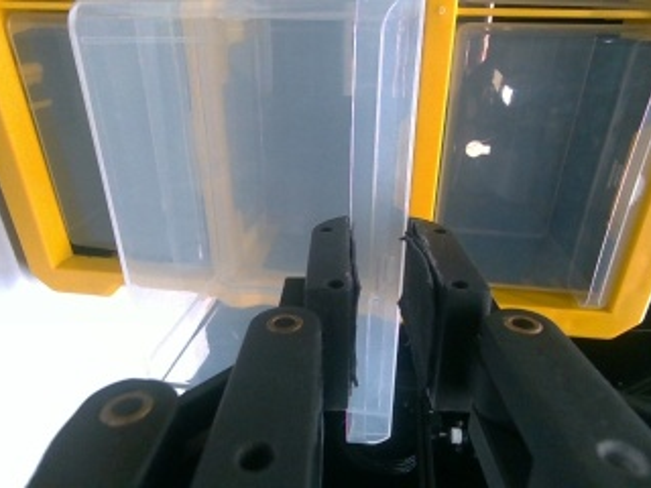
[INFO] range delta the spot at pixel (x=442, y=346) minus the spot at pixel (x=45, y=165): -0.144 m.
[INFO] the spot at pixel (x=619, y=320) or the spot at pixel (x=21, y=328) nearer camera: The spot at pixel (x=619, y=320).
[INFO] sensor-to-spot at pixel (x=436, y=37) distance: 0.163 m.
